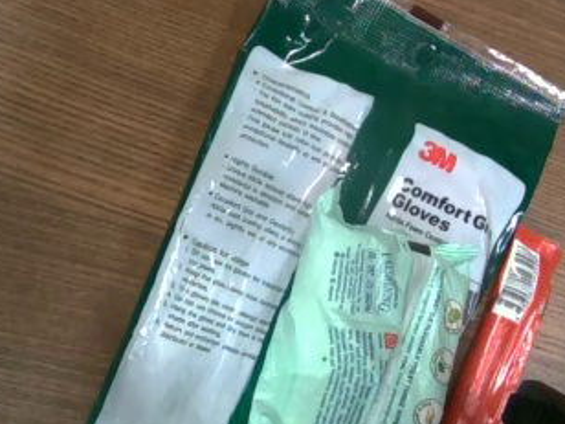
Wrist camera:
Between the surface at (140,109) and the surface at (549,189), which is at greater depth?
The surface at (549,189)
Depth of the surface at (521,395) from the viewer? Round it.
~4 inches
If you stretched a string from the surface at (521,395) straight to the surface at (373,171), how long would it be? Round it.
~6 inches
Distance of the surface at (290,283) from the lens? Round it.
~9 inches
camera to the surface at (479,270) distance pls
Round it.
~10 inches
